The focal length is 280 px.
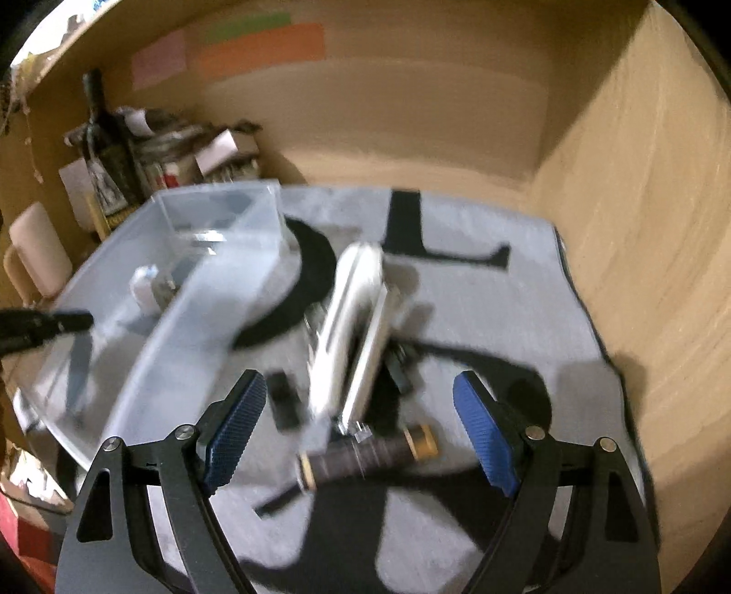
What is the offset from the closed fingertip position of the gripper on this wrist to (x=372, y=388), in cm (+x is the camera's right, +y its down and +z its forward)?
(0.9, 2.0, 5.3)

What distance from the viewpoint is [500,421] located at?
0.073 meters

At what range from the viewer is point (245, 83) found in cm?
30.6

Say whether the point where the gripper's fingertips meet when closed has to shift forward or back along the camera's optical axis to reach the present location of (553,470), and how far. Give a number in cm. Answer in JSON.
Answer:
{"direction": "back", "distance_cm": 7.9}

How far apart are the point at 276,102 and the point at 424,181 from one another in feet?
0.845

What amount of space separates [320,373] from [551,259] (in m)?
0.276

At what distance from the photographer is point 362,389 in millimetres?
165

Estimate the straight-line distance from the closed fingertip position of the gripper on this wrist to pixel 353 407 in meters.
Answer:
0.039

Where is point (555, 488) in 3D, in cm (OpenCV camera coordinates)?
(4.8, 4.5, 4.5)

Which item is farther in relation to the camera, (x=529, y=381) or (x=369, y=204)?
(x=369, y=204)

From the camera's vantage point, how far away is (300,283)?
253 millimetres

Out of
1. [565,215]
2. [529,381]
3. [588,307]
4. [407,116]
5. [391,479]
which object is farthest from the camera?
[407,116]

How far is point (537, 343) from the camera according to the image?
0.653 feet

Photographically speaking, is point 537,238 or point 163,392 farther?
point 537,238

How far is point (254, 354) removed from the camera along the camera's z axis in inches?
7.87

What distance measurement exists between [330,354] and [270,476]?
0.085 metres

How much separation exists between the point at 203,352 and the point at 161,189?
323 mm

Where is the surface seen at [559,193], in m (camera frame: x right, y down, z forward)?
(0.255, -0.139, 0.268)

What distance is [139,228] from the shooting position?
23.1 cm

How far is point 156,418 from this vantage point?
0.142 m

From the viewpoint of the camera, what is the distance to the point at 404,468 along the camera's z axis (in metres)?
0.143

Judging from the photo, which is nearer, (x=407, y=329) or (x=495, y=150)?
(x=407, y=329)

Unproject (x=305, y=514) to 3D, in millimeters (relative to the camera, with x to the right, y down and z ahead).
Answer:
(-29, 117, 123)

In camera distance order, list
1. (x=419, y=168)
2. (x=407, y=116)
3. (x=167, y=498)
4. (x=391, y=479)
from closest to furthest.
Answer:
(x=167, y=498)
(x=391, y=479)
(x=407, y=116)
(x=419, y=168)

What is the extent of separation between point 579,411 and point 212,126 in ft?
1.941

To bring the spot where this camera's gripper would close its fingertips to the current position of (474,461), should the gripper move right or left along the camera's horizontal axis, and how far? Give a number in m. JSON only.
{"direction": "right", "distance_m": 0.070}

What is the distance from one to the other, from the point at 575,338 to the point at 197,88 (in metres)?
0.610
